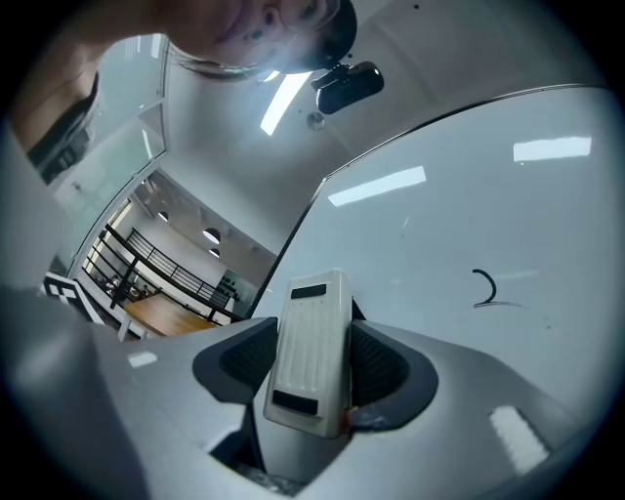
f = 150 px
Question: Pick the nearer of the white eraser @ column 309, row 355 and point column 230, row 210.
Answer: The white eraser @ column 309, row 355.

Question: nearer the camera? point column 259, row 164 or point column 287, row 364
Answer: Point column 287, row 364.

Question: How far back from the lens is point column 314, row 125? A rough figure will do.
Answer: ~118 centimetres.

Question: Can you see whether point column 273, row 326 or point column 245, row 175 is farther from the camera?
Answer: Point column 245, row 175.

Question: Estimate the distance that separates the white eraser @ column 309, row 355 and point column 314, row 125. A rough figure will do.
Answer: ~166 centimetres.

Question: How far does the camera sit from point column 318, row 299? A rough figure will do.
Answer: ~10 centimetres.

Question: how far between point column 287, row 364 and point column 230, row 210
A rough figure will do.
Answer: ~237 centimetres.

